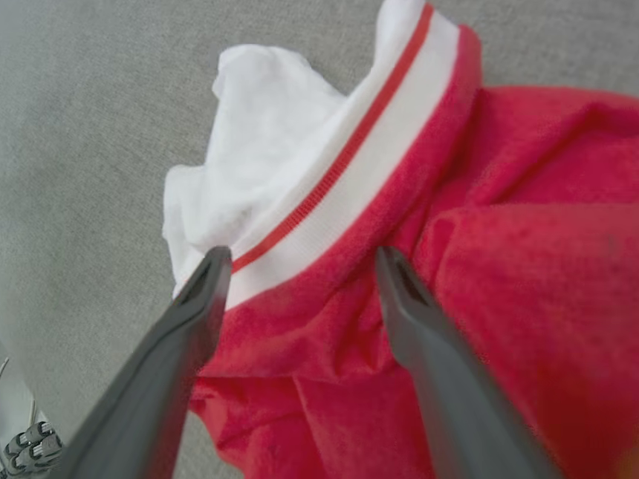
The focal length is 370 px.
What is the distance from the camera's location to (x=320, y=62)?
0.156m

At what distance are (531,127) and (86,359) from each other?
0.217 meters

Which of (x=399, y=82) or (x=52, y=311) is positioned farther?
(x=52, y=311)

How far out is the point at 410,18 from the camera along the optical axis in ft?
0.305

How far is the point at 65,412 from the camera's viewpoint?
7.25 inches

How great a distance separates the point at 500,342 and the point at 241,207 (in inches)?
2.86

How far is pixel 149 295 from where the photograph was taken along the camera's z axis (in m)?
0.167

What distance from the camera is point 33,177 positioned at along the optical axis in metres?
0.231

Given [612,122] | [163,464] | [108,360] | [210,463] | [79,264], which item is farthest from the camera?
[79,264]

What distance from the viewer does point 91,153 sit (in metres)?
0.205

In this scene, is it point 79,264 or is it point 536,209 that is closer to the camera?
point 536,209

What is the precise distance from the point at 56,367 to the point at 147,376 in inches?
7.06

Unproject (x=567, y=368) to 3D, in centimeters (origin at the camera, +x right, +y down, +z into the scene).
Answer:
(4.9, 2.5, 7.3)

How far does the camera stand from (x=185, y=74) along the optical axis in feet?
0.616

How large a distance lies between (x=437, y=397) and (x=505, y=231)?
37 millimetres

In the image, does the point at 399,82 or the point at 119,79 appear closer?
the point at 399,82

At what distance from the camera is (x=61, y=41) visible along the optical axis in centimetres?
25.7

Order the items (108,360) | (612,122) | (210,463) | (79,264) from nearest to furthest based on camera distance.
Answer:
(612,122), (210,463), (108,360), (79,264)

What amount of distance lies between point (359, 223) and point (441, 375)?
39 millimetres

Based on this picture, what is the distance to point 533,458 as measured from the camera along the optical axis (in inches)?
2.23

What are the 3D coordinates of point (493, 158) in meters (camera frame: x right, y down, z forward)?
(0.046, -0.021, 0.097)

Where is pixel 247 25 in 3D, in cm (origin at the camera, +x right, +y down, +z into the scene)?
(-3.7, -10.9, 18.0)

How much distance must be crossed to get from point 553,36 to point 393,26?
0.228ft
